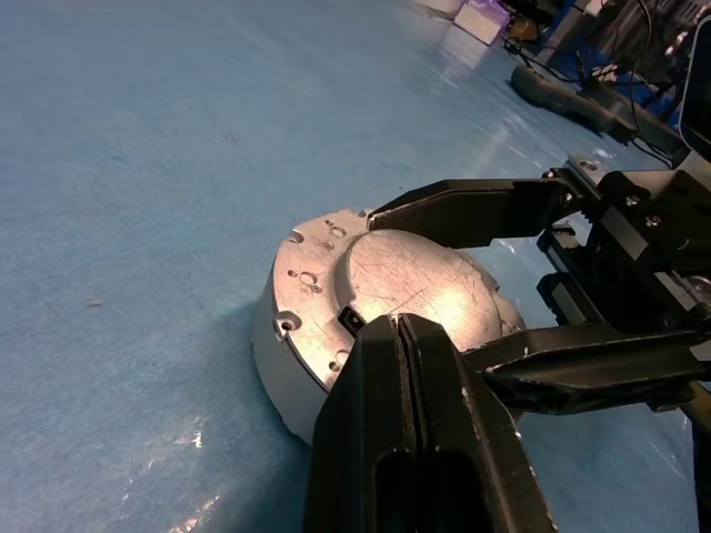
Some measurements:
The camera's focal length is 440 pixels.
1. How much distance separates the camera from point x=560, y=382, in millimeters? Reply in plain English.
The camera depth at point x=560, y=382 is 98 mm.
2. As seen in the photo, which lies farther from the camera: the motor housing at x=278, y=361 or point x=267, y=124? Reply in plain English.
Of the motor housing at x=278, y=361 and point x=267, y=124, the camera is farther from point x=267, y=124.
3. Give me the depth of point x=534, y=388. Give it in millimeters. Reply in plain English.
The estimated depth of point x=534, y=388 from the camera is 98 mm.
